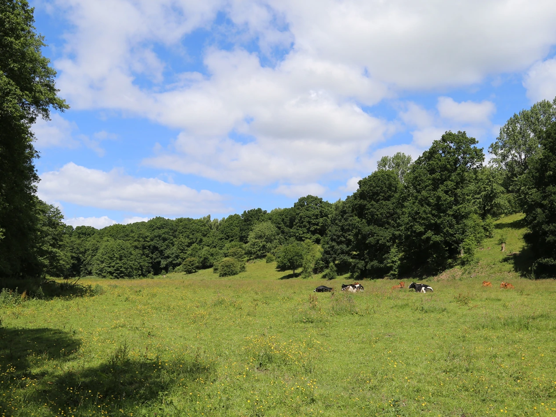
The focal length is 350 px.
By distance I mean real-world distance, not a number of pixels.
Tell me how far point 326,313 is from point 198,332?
6.52m

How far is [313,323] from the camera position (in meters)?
16.3

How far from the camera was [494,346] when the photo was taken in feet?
37.3

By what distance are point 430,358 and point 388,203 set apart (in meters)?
42.2

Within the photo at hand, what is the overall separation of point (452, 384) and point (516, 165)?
6574 centimetres

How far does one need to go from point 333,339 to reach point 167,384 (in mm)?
6775

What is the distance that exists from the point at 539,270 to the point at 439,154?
16066mm

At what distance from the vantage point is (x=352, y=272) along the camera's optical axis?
181 ft

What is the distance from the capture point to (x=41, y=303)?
20.4 m

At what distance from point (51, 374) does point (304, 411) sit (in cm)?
706

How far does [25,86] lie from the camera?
19736 mm

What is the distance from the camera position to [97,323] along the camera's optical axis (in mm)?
16091

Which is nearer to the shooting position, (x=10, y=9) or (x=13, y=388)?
(x=13, y=388)

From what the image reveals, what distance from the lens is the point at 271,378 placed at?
31.5ft

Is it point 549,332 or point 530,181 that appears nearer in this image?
point 549,332

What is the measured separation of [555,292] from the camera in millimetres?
19998

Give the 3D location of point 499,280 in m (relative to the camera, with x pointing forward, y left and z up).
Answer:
(32.64, -20.35, -6.62)

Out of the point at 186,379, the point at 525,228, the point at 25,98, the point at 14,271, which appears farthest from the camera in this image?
the point at 525,228

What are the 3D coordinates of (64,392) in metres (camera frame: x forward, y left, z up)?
(8.53, 5.20, -4.47)

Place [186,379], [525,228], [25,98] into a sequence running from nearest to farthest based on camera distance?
[186,379] < [25,98] < [525,228]

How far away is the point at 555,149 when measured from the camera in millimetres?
32376

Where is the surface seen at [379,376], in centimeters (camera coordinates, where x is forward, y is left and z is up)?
(950, -272, -450)

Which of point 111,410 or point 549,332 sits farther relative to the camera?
point 549,332
